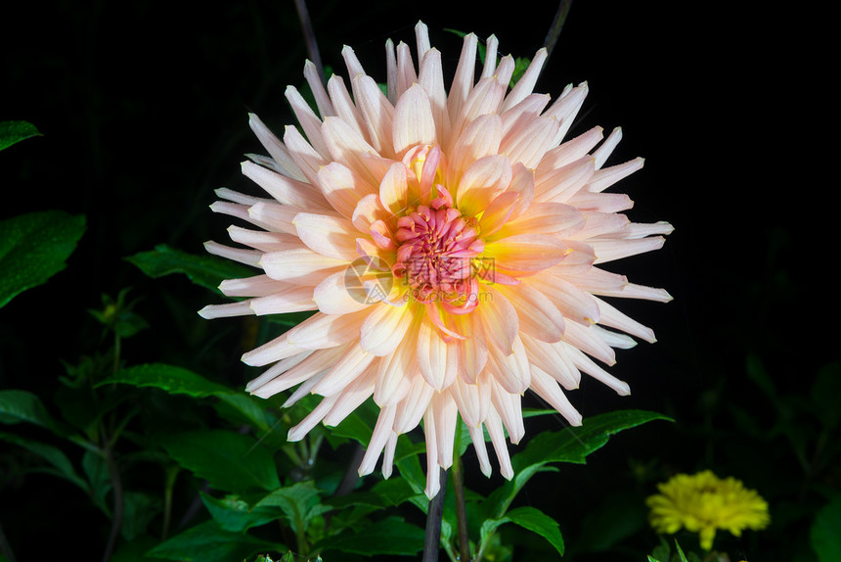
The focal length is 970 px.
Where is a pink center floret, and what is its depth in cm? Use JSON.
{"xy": [438, 256], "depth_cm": 28.2}
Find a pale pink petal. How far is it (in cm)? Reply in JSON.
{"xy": [463, 76], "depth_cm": 28.9}
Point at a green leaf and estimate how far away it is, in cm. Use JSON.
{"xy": [564, 449], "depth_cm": 31.3}
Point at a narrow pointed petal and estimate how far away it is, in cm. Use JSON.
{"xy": [413, 120], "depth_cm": 27.1}
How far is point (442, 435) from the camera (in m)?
0.286
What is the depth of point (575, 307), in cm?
27.3
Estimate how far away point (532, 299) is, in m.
0.279
